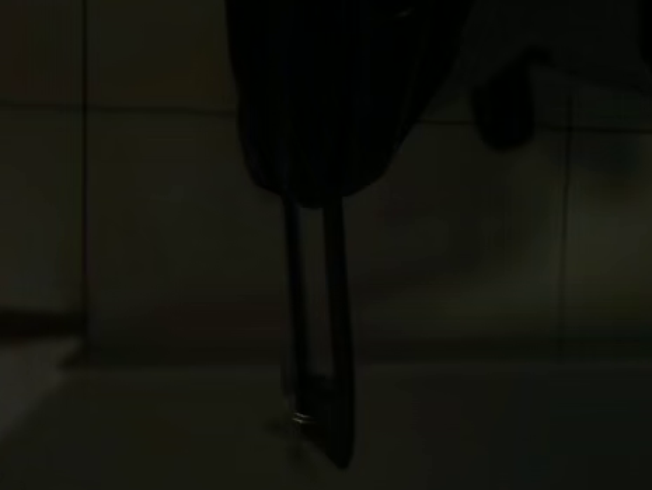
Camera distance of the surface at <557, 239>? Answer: approximately 678 mm
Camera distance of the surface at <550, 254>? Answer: approximately 678 mm
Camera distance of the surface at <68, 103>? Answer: approximately 576 mm
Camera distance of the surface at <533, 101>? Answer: approximately 646 mm
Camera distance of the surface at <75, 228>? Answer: approximately 580 mm
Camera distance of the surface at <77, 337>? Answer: approximately 556 mm
